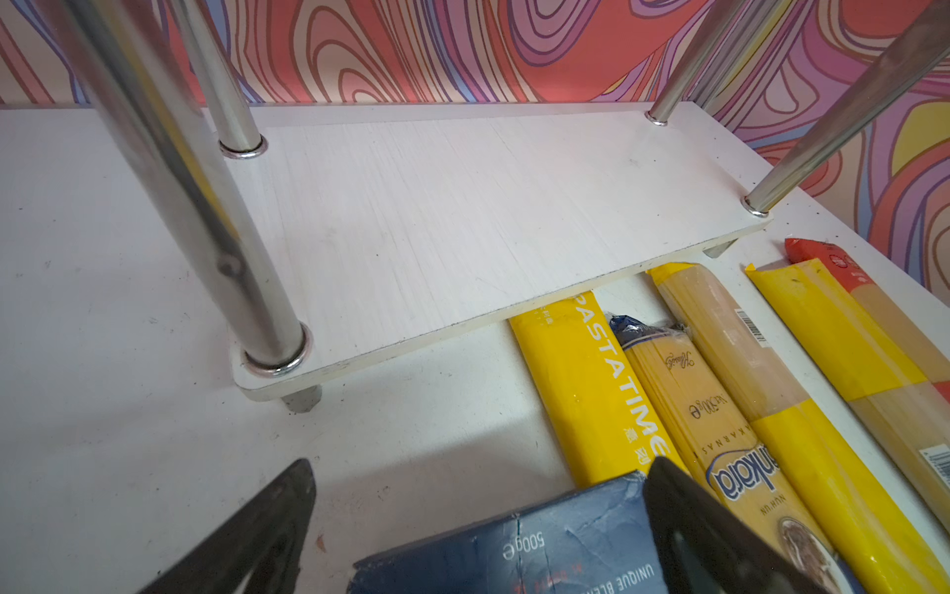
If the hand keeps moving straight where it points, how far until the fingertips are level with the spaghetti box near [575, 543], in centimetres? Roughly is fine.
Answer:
2 cm.
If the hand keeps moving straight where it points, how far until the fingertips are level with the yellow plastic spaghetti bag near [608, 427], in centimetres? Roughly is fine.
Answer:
10 cm.
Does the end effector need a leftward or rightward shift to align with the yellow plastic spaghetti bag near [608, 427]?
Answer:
Right.
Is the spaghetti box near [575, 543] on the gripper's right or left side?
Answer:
Right.
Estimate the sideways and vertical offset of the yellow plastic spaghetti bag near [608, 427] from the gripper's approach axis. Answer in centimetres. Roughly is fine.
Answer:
Right by 9 cm and down by 9 cm.
